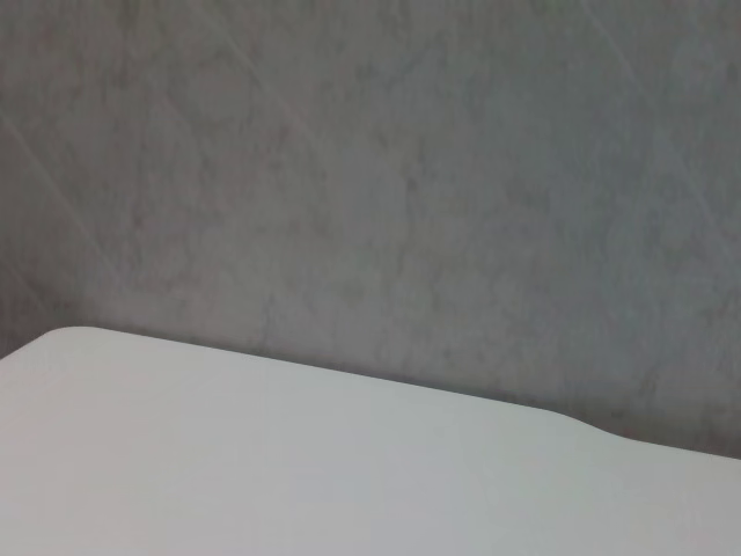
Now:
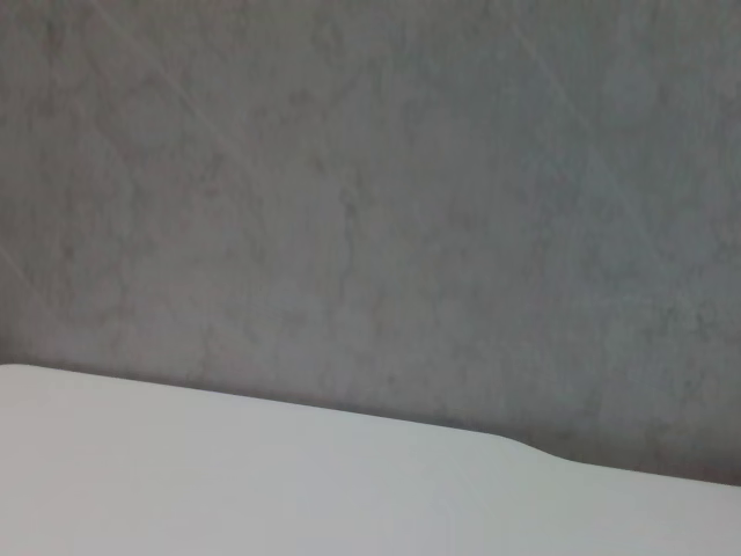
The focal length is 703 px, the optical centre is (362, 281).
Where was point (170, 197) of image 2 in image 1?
[236, 169]
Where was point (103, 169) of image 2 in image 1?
[173, 141]
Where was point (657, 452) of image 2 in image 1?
[711, 434]
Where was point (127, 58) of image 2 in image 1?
[199, 32]
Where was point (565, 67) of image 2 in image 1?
[634, 45]
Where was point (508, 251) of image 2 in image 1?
[568, 230]
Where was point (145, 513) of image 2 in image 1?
[215, 469]
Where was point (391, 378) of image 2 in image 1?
[446, 352]
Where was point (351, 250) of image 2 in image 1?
[410, 225]
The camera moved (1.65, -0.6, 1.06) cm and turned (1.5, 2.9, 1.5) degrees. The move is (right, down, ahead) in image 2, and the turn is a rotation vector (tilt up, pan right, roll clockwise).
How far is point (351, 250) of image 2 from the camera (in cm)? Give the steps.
Match in image 1: (410, 225)
Lens distortion: small
Corrected for the turn = (410, 225) rotated by (-1.5, -2.9, -1.5) degrees = (373, 243)
Shift in x = 373 - 351 = 22 px
Pixels from centre = 373 - 362 = 11 px
Depth = (focal length * move right - pixels from centre * move ahead) / shift = (703 * 1.65 - 11 * 1.06) / 22 = (1159.95 - 11.66) / 22 = 1148.29 / 22 = 52.2 cm
